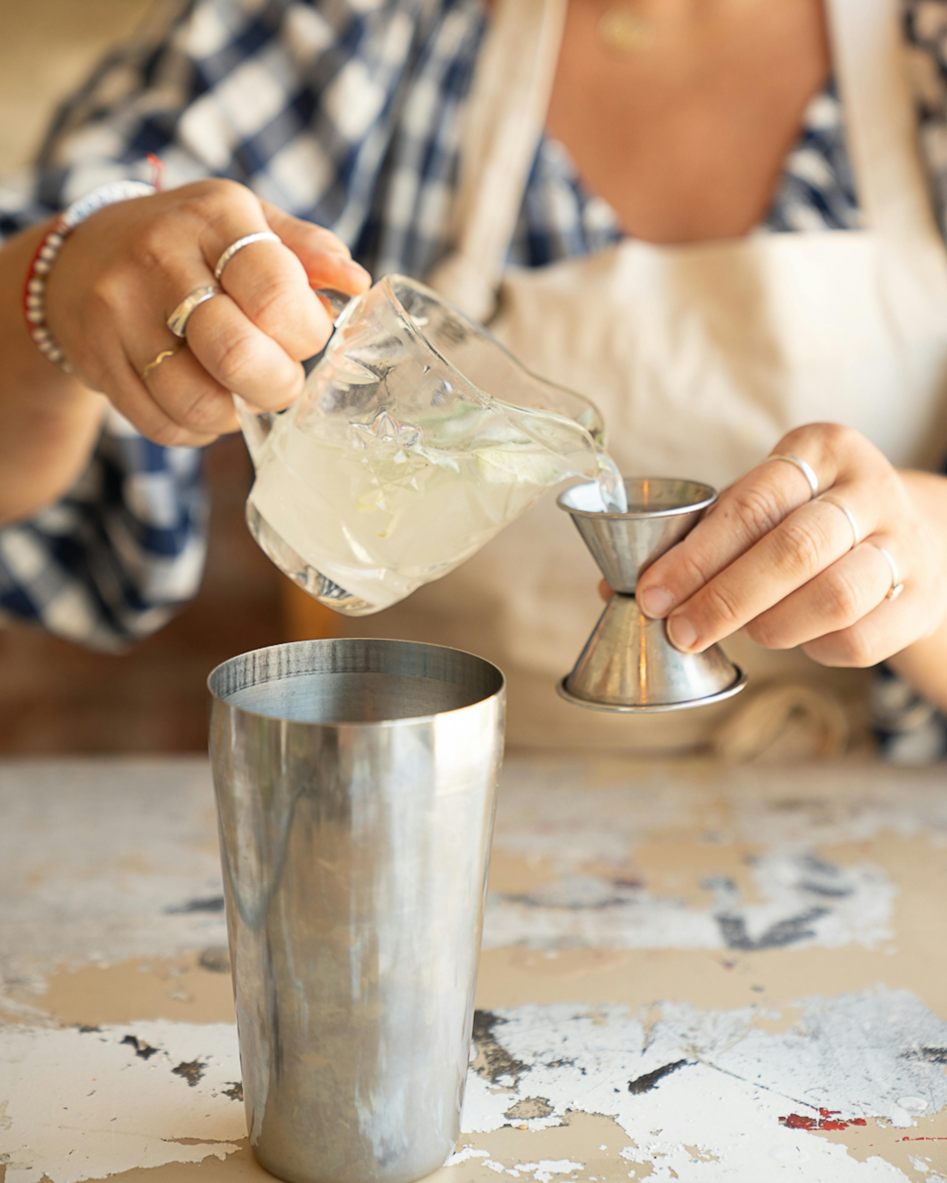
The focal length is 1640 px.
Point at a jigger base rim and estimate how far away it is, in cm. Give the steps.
Location: (652, 706)
Endpoints: (560, 697), (745, 685)
Apparent size = √((745 - 560)² + (697 - 685)²) = 185 px
Actual size ≈ 5.9 cm
Distance from the camera = focal length × actual size / apparent size = 1640 × 5.9 / 185 = 52.3 cm
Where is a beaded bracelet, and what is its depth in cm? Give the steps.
Location: (56, 247)
Endpoints: (30, 335), (110, 181)
Apparent size = √((110 - 30)² + (335 - 181)²) = 174 px
Actual size ≈ 6.7 cm
Distance from the camera = focal length × actual size / apparent size = 1640 × 6.7 / 174 = 63.1 cm
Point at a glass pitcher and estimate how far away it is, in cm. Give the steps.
Location: (410, 452)
Endpoints: (253, 534), (538, 377)
Apparent size = √((538 - 253)² + (534 - 377)²) = 325 px
Actual size ≈ 10.3 cm
Distance from the camera = focal length × actual size / apparent size = 1640 × 10.3 / 325 = 52.0 cm
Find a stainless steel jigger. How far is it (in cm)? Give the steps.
Location: (624, 628)
Endpoints: (631, 479), (650, 709)
Apparent size = √((650 - 631)² + (709 - 479)²) = 231 px
Actual size ≈ 7.5 cm
Distance from the camera = focal length × actual size / apparent size = 1640 × 7.5 / 231 = 53.2 cm
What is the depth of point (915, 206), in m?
0.842
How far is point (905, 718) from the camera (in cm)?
83.3
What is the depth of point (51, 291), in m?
0.630
